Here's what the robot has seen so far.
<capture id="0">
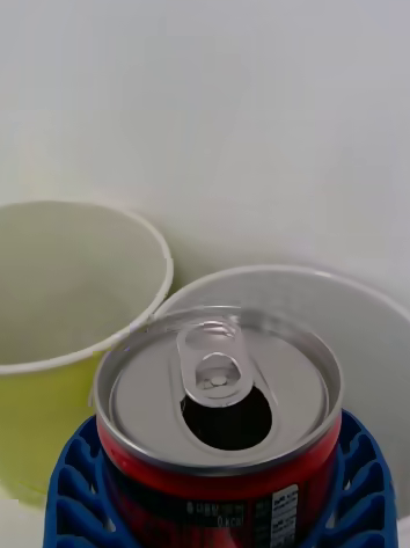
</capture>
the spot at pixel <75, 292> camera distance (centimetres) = 45
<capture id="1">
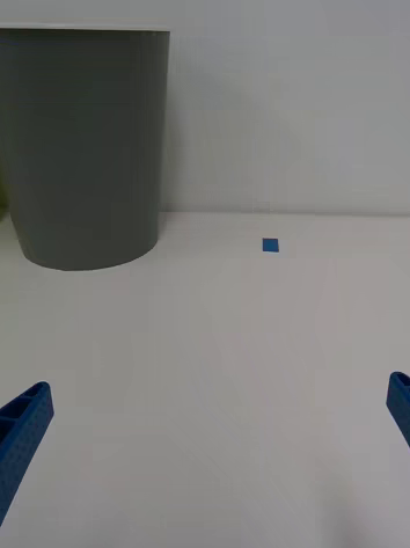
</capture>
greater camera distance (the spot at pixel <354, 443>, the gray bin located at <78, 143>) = gray bin located at <78, 143>
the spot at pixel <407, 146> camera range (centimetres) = 58
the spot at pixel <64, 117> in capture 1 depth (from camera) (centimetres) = 39
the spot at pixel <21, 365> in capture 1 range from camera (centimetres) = 34
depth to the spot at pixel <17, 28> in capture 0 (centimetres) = 35
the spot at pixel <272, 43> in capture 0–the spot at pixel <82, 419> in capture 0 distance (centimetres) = 29
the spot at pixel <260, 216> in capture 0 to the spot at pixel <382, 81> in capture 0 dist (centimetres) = 13
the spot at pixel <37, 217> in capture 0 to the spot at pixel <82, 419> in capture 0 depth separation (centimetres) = 8
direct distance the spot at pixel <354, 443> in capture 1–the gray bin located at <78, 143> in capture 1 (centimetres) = 33
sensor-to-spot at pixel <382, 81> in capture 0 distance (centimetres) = 28
